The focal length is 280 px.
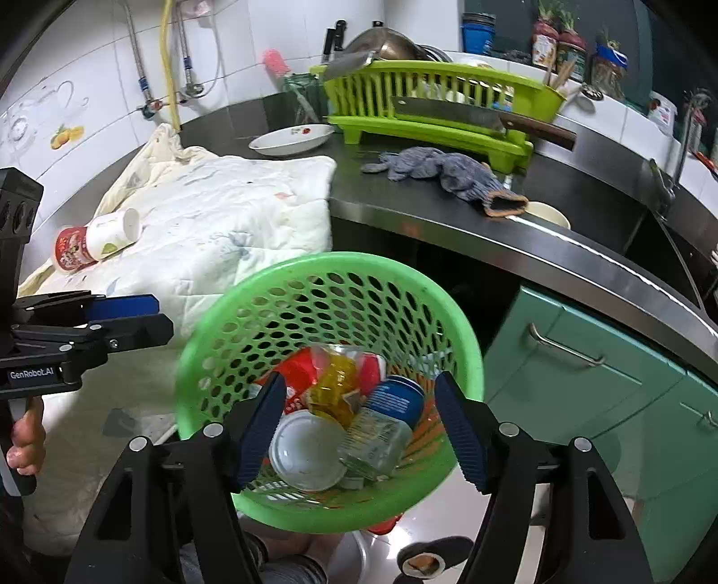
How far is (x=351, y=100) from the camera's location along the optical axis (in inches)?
16.15

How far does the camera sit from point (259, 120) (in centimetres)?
61.8

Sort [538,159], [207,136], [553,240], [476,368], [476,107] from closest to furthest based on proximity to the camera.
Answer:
1. [476,368]
2. [553,240]
3. [476,107]
4. [538,159]
5. [207,136]

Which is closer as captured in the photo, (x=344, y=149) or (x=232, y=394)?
(x=232, y=394)

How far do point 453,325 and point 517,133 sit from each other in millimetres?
344

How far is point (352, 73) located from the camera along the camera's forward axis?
0.360m

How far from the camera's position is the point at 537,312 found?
0.934 feet

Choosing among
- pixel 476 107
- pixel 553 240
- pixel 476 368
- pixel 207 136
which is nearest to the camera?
pixel 476 368

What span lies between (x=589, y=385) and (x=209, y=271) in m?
0.547

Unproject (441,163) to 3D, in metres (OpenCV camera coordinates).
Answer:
(0.109, -0.185, 0.316)

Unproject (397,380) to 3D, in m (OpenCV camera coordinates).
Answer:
(0.045, 0.083, 0.300)

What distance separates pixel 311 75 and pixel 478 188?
600mm

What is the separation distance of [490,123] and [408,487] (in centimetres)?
46.6

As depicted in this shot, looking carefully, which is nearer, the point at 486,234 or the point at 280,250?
the point at 486,234

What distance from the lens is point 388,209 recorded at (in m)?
0.310

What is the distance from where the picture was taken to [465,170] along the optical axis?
29.8 cm

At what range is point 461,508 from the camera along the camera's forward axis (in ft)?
2.056

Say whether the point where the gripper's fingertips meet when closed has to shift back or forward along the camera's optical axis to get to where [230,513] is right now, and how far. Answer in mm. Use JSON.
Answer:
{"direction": "back", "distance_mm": 84}

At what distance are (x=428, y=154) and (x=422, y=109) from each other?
0.326 feet

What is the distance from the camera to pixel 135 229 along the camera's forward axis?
304 mm

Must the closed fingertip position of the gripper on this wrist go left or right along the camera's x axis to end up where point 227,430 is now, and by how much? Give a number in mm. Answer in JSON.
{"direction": "left", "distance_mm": 43}

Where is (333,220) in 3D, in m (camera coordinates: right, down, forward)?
(-0.033, -0.114, 0.358)

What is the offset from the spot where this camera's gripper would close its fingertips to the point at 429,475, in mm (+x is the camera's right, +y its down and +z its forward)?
(47, 77, 26)

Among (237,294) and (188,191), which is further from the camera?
(188,191)

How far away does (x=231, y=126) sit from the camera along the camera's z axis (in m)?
0.670

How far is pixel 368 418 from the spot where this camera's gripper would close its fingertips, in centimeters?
16.3

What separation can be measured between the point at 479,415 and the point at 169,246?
0.363m
